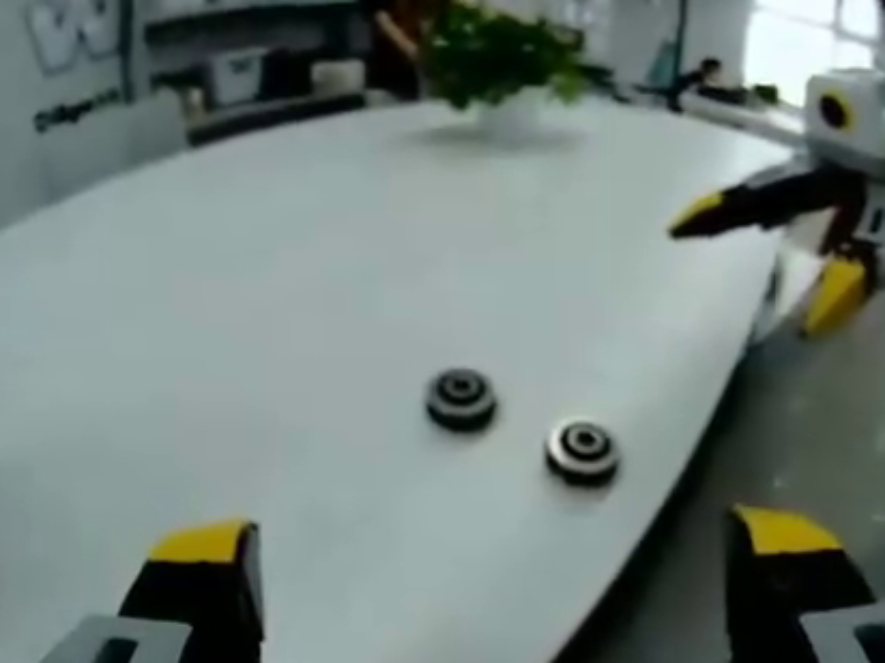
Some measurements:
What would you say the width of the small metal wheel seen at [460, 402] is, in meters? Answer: 0.042 m
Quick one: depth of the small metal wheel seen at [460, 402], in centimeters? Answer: 27.0 cm
